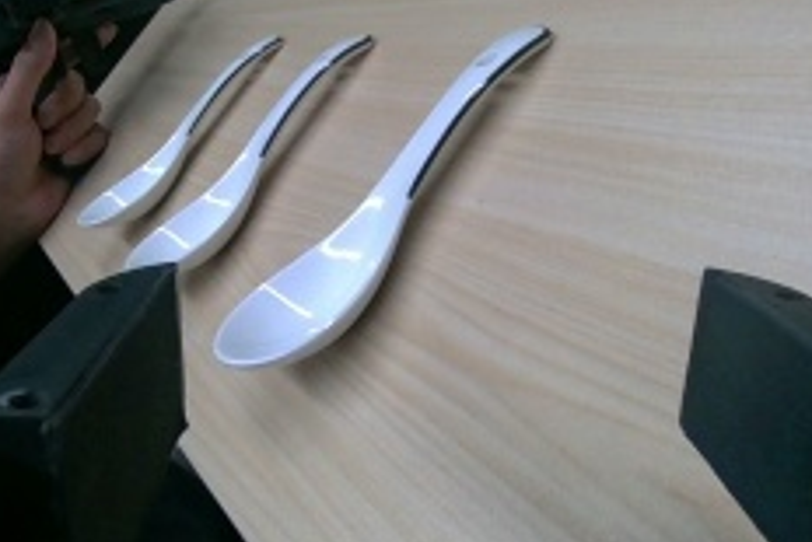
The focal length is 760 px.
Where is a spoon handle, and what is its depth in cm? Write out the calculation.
Position in the image: (418, 159)
Endpoints: (385, 197), (533, 24)
Size in the image = √((533 - 385)² + (197 - 24)²) = 228 px
Physical size ≈ 6.9 cm
Depth = focal length · physical size / size in the image = 760 · 6.9 / 228 = 23.0 cm
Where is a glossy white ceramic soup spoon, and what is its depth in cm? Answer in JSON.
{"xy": [134, 194], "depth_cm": 36.1}
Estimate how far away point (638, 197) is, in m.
0.169
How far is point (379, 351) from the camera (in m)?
0.200
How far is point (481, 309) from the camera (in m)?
0.183
